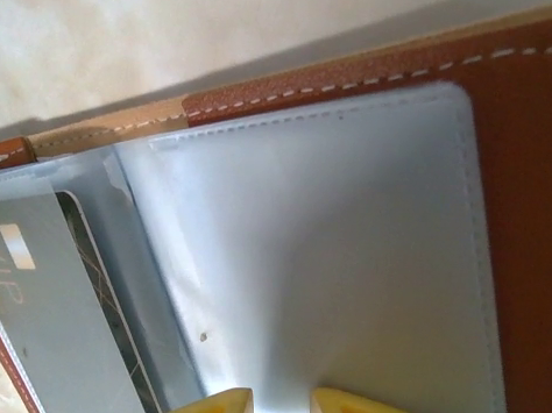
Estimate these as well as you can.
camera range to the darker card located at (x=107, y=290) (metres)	0.097
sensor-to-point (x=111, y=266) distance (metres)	0.095
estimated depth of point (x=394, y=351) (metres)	0.077
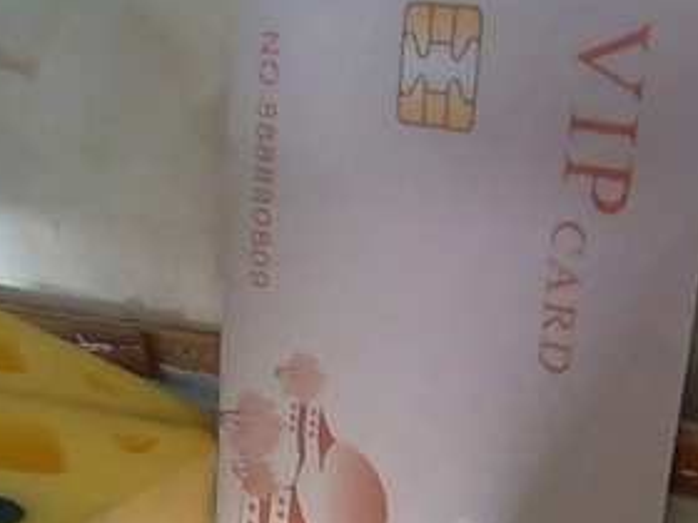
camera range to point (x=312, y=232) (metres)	0.106
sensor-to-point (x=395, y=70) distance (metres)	0.097
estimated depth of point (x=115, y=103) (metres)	0.128
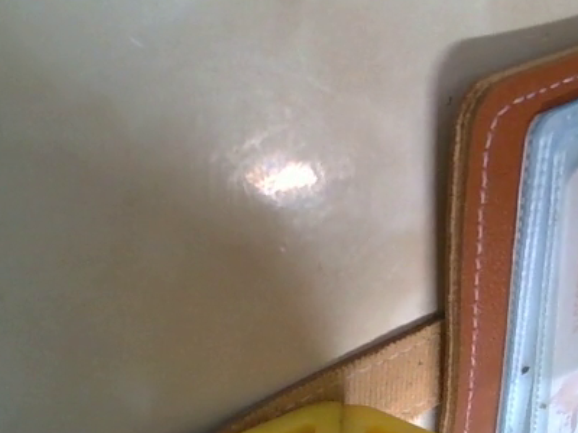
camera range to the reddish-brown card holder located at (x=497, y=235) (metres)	0.081
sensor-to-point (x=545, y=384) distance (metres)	0.102
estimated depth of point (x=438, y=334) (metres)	0.093
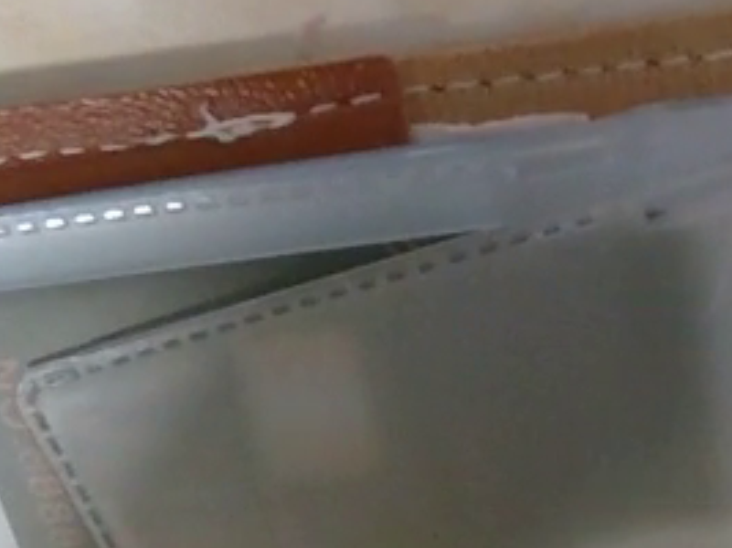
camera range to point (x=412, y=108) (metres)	0.078
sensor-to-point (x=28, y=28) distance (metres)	0.083
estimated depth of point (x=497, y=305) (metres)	0.079
